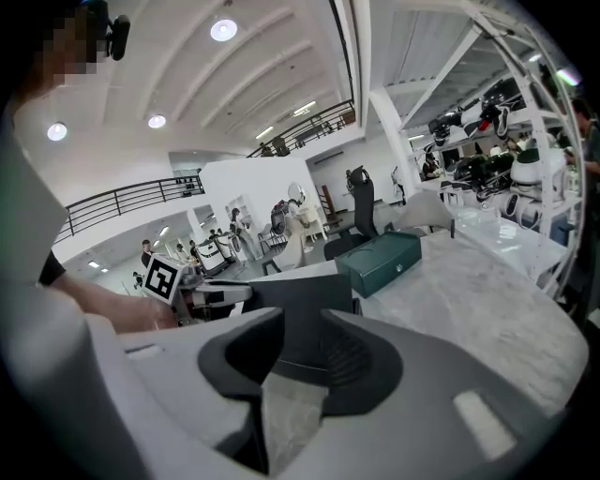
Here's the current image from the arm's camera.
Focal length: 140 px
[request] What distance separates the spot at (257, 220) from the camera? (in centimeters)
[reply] 414.1 cm
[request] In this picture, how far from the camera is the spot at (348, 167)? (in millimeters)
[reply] 4738 mm
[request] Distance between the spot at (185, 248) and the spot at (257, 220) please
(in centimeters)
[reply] 414.1 cm
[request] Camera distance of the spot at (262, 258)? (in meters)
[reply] 3.902 m
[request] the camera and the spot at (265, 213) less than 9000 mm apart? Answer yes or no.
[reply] yes
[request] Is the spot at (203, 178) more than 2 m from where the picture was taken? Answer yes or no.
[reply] yes
